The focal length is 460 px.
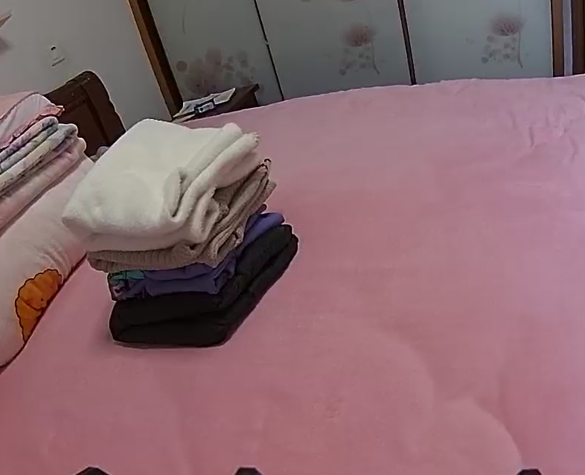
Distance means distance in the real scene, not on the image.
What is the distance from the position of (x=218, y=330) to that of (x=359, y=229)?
1.046 ft

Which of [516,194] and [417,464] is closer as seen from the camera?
[417,464]

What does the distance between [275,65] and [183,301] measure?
2004 millimetres

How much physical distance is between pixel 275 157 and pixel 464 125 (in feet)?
1.71

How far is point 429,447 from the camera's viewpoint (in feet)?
1.45

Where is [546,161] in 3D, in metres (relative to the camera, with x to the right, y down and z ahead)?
(0.533, -0.193, 0.871)

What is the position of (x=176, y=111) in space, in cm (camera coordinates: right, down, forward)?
(-73.5, -80.2, 269.4)

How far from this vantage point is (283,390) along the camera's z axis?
578 millimetres

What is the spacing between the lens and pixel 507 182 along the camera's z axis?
2.745 feet

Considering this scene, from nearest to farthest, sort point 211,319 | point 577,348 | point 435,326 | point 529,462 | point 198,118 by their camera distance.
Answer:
point 529,462
point 577,348
point 435,326
point 211,319
point 198,118

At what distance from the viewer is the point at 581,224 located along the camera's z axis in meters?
0.67

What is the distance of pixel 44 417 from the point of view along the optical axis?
706 mm

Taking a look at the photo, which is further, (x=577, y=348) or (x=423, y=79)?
(x=423, y=79)

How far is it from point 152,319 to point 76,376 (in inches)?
8.25

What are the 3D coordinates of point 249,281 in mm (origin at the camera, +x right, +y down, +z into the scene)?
(-71, 70, 753)

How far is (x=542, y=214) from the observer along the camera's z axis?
28.31 inches

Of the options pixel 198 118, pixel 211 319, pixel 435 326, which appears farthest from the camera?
pixel 198 118

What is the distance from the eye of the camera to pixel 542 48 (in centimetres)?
190.2

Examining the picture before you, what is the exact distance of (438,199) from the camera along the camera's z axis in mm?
846

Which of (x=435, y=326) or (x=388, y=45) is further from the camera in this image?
(x=388, y=45)

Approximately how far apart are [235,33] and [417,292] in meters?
2.19

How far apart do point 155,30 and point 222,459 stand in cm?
261.6

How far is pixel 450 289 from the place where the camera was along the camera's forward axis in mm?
634
